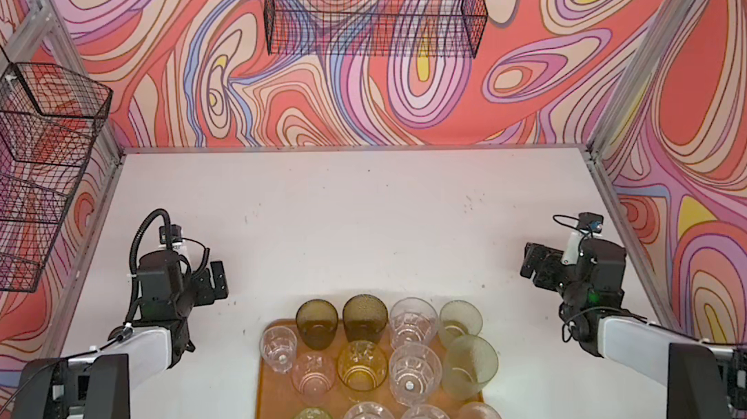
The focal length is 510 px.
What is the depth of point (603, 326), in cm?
66.7
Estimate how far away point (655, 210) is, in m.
1.054
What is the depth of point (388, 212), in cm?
111.5
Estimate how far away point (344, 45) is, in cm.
107.1
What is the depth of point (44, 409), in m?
0.452
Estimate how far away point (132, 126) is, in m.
1.218
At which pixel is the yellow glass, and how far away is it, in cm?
(362, 366), 87.9 cm
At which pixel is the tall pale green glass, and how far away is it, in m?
(469, 363), 0.876 m
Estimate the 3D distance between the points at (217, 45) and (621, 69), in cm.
87.4
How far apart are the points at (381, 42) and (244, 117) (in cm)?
36.7
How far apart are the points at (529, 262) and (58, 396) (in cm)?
72.2
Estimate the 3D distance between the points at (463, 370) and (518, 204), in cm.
42.6
